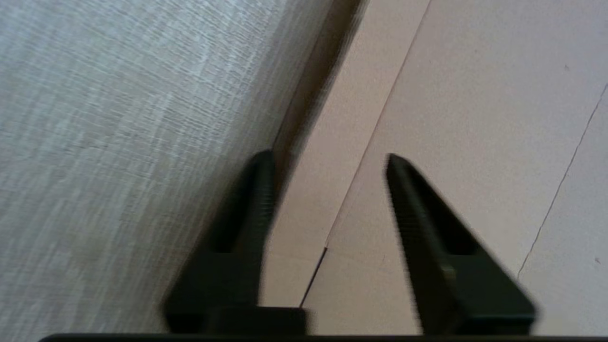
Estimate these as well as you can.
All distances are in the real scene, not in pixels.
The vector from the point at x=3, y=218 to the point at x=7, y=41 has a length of 5.9 centimeters.
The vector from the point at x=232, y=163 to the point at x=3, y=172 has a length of 8.5 centimeters.
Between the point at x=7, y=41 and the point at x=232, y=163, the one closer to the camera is the point at x=7, y=41.
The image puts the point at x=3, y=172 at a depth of 10.3 centimeters.
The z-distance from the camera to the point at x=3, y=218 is 10.5 centimeters.
